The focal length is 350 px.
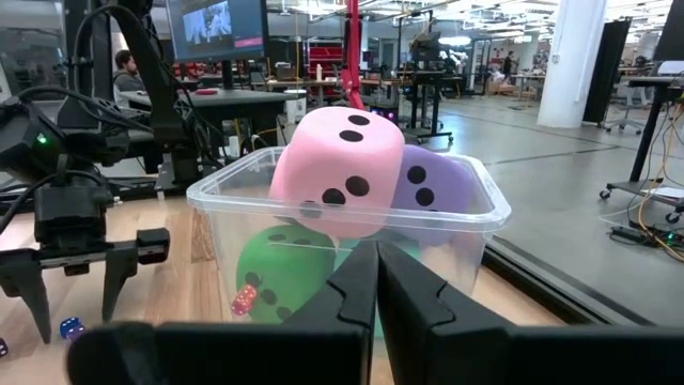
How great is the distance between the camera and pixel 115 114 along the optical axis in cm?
42.8

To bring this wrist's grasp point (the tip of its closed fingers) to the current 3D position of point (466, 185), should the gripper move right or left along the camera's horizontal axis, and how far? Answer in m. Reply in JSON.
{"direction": "right", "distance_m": 0.103}

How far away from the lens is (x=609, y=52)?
481.2 cm

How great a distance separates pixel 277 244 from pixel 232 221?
4.1 centimetres

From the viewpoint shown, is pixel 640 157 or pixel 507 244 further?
pixel 640 157

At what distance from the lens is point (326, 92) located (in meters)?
5.289

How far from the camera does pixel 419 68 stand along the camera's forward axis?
161.15 inches

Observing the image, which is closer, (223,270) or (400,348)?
(400,348)

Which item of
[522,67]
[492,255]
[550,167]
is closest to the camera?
[492,255]

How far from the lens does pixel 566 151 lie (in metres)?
4.409

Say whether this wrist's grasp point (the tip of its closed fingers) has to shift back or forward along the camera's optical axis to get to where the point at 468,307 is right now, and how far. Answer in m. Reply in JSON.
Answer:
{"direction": "back", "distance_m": 0.045}

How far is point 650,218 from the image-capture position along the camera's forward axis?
2.603 meters

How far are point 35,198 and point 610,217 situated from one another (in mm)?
3302

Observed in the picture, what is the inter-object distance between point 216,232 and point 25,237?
0.442m

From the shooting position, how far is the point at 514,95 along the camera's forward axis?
5922 millimetres

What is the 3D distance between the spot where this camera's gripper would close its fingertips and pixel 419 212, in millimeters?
143

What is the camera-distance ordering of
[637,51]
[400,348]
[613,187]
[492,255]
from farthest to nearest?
1. [637,51]
2. [613,187]
3. [492,255]
4. [400,348]

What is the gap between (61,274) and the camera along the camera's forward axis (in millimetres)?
432

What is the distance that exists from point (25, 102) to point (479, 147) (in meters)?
4.716

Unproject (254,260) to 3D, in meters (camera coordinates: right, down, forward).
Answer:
(-0.074, 0.056, 0.295)

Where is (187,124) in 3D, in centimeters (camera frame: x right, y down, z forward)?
(-29.2, -13.2, 65.4)

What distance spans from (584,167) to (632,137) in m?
1.974

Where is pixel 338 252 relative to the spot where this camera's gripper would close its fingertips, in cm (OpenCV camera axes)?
(-1.4, 2.7, 16.5)

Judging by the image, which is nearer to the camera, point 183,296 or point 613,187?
point 183,296

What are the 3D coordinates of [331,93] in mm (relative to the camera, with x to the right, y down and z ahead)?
(-162, -1536, 5298)

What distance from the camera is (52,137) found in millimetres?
355

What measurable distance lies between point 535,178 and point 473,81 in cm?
296.9
